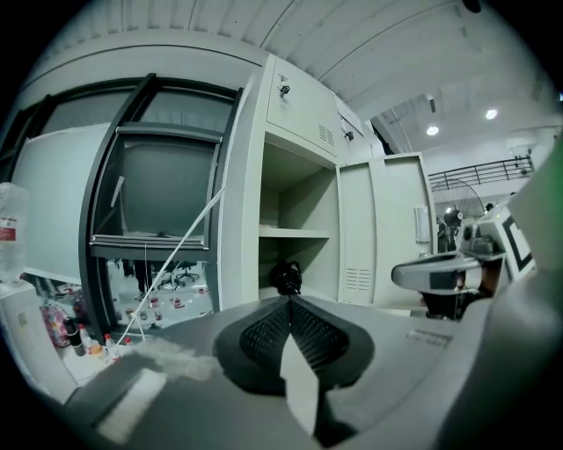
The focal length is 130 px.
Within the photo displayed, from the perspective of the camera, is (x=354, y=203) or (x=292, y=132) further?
(x=354, y=203)

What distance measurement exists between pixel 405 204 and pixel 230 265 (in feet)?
1.42

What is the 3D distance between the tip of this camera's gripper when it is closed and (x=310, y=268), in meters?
0.39

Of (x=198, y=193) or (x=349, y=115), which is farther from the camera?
(x=198, y=193)

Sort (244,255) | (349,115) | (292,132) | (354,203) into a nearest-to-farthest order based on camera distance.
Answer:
(244,255) → (292,132) → (354,203) → (349,115)

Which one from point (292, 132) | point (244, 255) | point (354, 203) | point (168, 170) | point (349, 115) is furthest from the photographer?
point (168, 170)

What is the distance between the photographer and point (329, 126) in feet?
1.24

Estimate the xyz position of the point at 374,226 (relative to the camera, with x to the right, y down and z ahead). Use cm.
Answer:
(23.6, -0.1, 30.7)

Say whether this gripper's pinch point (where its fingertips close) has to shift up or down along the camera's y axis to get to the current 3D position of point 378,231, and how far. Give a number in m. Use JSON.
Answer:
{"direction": "up", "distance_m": 0.041}

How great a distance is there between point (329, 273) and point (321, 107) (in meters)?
0.58

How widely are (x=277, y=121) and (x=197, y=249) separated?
836mm

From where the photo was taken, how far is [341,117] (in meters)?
0.44

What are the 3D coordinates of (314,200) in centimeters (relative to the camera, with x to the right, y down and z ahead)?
(11.4, -9.5, 47.7)

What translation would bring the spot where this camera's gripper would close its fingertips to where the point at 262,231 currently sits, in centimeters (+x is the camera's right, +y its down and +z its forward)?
(-5.4, -4.2, 17.6)

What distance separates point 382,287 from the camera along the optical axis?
0.897 ft

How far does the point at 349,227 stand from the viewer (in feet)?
1.16

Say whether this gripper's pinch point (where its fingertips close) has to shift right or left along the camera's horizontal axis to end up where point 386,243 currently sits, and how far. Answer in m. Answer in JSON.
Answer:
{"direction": "right", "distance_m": 0.249}

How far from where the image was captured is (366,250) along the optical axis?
0.32 m

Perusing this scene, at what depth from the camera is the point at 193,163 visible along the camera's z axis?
2.603ft

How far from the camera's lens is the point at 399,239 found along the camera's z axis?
265 millimetres

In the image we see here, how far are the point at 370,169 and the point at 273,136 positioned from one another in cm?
27.2

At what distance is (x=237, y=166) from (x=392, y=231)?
395 mm

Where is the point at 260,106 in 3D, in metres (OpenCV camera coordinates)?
(-0.053, -0.282, 0.247)

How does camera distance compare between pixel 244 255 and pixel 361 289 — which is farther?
pixel 361 289

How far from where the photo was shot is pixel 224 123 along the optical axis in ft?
3.14

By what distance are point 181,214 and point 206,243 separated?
268 mm

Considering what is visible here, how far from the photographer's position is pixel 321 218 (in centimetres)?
44.6
